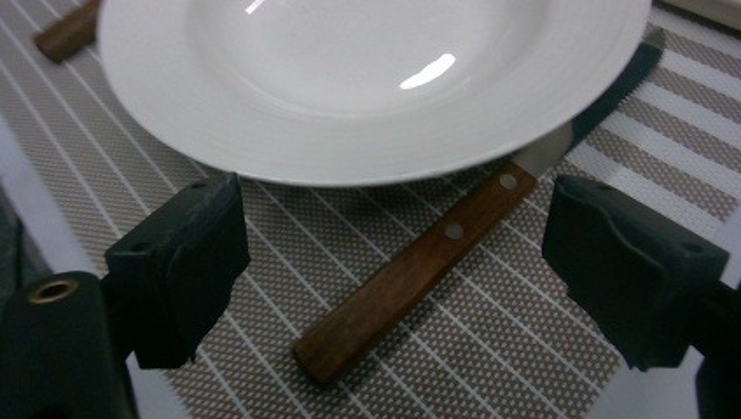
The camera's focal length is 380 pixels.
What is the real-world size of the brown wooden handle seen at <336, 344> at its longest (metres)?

0.100 m

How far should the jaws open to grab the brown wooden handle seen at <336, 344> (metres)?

0.015 m

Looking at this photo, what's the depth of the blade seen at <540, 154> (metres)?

0.144 m

